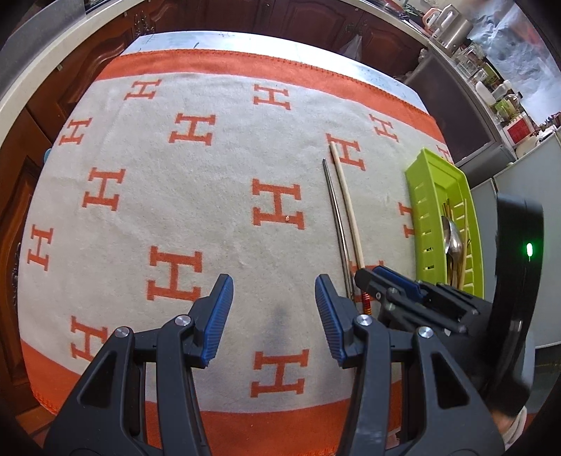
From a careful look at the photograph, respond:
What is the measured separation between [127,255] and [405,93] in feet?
1.873

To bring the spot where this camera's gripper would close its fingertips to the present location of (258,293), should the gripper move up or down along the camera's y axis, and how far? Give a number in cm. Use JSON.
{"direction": "down", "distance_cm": 2.4}

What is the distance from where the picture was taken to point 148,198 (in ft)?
0.553

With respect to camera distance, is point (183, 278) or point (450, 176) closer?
point (183, 278)

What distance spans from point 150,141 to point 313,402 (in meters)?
0.298

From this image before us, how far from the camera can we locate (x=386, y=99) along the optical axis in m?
0.313

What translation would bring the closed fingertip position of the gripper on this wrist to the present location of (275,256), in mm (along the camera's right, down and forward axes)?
(1, -5, 48)

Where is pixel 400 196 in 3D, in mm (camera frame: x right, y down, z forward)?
(156, -29, 235)

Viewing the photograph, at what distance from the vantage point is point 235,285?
16.4cm

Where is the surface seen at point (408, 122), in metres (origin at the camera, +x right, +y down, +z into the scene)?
(0.241, -0.177, 0.306)

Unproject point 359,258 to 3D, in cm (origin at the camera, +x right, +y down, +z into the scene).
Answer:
(8.0, 3.6, 19.2)

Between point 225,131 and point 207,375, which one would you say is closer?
point 207,375

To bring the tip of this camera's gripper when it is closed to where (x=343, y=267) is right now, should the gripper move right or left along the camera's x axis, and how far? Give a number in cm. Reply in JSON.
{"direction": "right", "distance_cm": 6.3}

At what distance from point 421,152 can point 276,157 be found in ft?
0.606

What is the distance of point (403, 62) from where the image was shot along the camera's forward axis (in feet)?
2.349

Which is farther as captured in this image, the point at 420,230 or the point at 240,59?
the point at 240,59

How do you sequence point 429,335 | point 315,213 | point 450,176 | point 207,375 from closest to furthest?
point 429,335, point 207,375, point 315,213, point 450,176

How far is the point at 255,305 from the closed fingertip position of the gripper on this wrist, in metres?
0.048

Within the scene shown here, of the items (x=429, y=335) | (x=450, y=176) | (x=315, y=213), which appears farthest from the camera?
(x=450, y=176)

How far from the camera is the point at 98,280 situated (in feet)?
0.442

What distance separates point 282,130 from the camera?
0.224 meters

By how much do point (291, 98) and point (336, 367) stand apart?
0.307 meters

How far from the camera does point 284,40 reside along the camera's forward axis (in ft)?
1.040

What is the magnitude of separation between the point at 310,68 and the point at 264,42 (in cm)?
11.3

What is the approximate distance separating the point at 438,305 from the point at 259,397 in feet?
0.545

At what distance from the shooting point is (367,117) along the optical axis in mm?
273

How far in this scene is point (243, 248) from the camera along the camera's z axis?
17.5 cm
